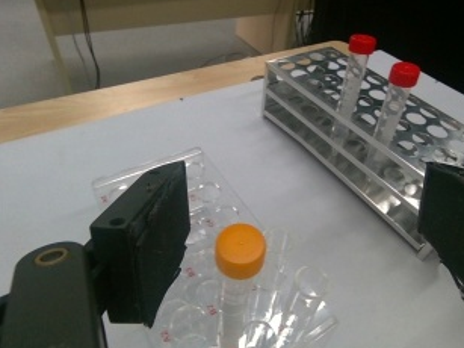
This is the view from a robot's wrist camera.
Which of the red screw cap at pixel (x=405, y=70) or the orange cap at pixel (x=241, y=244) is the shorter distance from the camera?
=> orange cap
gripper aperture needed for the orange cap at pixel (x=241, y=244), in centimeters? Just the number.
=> 2.0
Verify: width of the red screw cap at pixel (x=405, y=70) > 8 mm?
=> Yes
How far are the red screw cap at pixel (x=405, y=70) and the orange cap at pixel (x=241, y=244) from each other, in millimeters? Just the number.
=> 185
